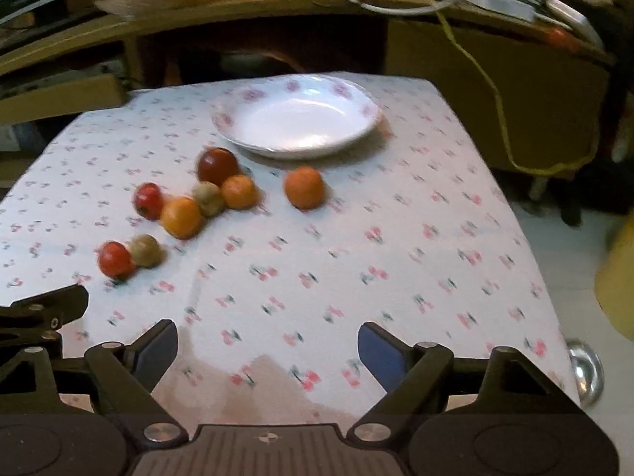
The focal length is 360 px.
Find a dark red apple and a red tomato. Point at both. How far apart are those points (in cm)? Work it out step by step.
Dark red apple: at (217, 165), depth: about 31.6 cm
Red tomato: at (116, 258), depth: about 26.1 cm
Gap in the image plane: about 10.9 cm
Depth gap = 31.6 - 26.1 = 5.5 cm
Distance = sqrt(gap in the image plane^2 + depth gap^2) = sqrt(10.9^2 + 5.5^2) = 12.2 cm
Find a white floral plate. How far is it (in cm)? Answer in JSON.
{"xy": [296, 119], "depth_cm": 40.2}
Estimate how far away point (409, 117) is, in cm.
39.9
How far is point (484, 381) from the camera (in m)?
0.066
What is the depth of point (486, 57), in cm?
42.2
